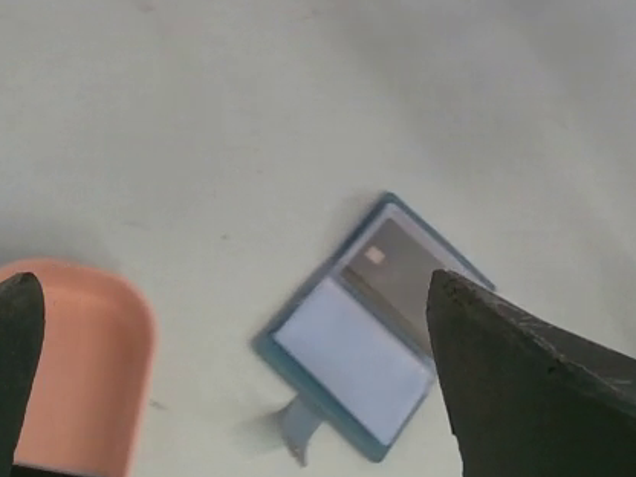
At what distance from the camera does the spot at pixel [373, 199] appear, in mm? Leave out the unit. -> 482
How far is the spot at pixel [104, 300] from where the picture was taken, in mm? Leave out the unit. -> 381
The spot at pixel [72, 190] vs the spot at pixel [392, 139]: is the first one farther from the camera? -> no
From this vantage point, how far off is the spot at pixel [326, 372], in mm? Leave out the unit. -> 413
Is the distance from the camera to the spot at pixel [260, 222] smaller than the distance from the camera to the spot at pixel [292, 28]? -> yes
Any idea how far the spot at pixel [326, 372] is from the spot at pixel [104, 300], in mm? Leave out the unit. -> 142
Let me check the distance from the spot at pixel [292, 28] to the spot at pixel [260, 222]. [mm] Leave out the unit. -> 170
